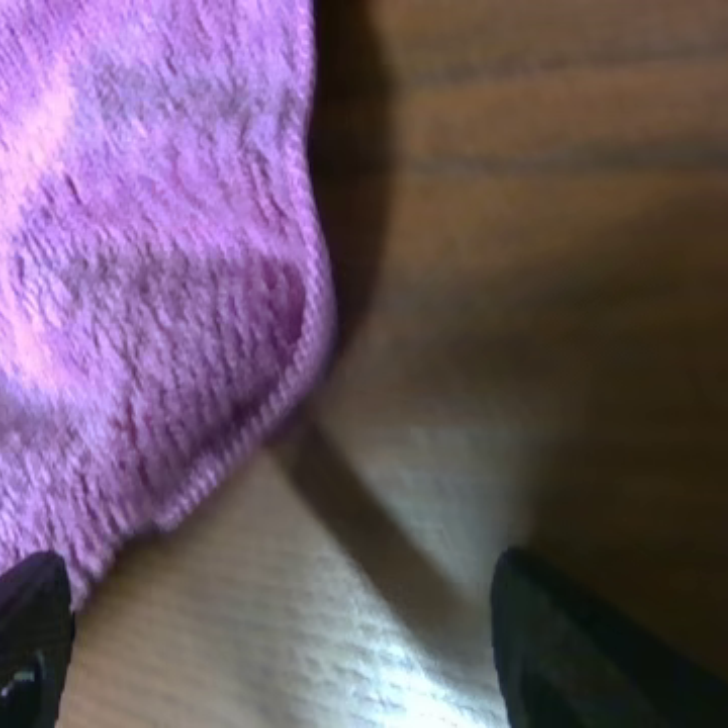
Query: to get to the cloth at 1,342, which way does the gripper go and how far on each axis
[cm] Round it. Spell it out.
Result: six centimetres left, one centimetre up and seven centimetres forward
